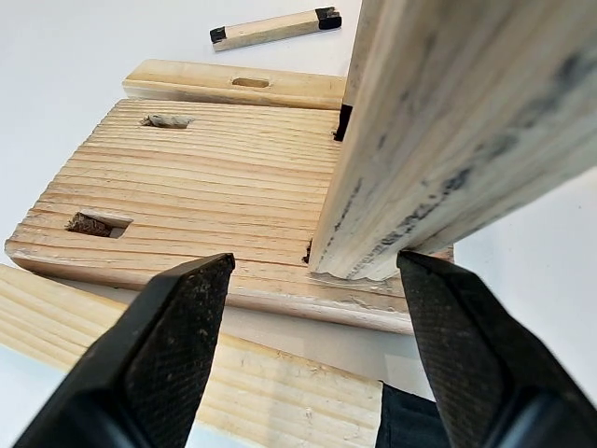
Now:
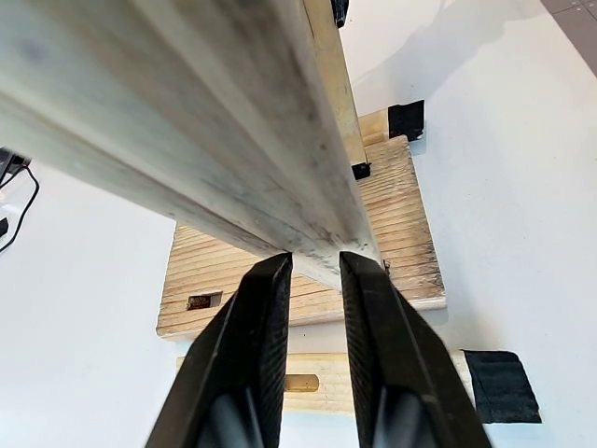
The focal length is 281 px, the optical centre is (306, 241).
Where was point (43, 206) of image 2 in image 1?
out of view
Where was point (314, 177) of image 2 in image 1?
moved
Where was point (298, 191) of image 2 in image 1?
moved
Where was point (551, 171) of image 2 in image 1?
[534, 210]
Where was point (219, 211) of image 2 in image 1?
moved
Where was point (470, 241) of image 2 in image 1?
hidden
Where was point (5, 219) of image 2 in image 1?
out of view
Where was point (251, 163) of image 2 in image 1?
moved
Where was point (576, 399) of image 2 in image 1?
out of view
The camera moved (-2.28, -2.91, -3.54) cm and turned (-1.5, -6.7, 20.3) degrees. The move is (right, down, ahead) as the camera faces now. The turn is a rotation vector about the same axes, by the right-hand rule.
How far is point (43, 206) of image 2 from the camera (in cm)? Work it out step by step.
In image 1: out of view, so can't triangulate
Depth ~ 43.6 cm
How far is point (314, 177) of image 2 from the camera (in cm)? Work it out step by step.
In image 1: it moved, so can't triangulate
Depth ~ 7.0 cm
